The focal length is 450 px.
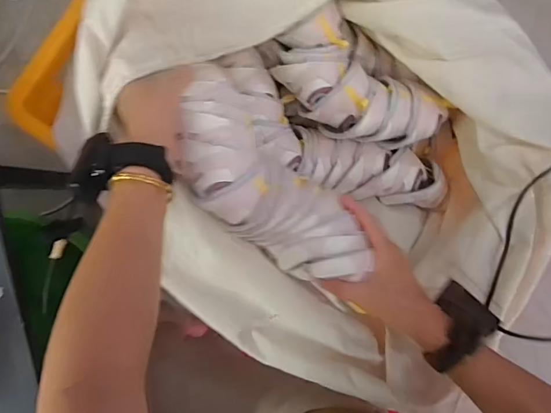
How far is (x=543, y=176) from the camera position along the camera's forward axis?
0.56 meters

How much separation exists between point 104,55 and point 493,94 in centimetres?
47.5

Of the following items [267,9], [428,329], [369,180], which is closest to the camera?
[428,329]

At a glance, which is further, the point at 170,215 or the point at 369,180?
the point at 369,180

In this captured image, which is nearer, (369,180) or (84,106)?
(84,106)

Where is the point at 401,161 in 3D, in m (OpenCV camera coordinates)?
(0.179, -0.064, 0.640)

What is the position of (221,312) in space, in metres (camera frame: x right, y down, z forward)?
(-0.065, 0.126, 0.535)

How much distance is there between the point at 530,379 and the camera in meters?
0.45

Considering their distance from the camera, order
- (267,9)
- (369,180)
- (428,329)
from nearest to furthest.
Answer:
(428,329) → (267,9) → (369,180)

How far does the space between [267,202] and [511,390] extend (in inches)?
12.26

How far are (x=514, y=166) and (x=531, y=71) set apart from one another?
4.66 inches

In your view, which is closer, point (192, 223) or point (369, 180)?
point (192, 223)

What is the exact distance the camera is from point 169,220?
0.50 meters

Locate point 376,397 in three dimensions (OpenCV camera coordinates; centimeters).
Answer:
(11.5, 21.8, 51.4)

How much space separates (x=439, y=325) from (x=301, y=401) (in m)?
0.22

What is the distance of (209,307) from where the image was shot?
1.742 feet

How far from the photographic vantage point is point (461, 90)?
58.5 cm

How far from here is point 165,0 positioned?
0.52 m

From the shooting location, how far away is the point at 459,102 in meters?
0.59

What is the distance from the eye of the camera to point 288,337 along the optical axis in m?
0.54

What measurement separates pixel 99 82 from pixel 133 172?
141 millimetres

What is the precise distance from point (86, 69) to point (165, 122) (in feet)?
0.34

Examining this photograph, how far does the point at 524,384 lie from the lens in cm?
44.6
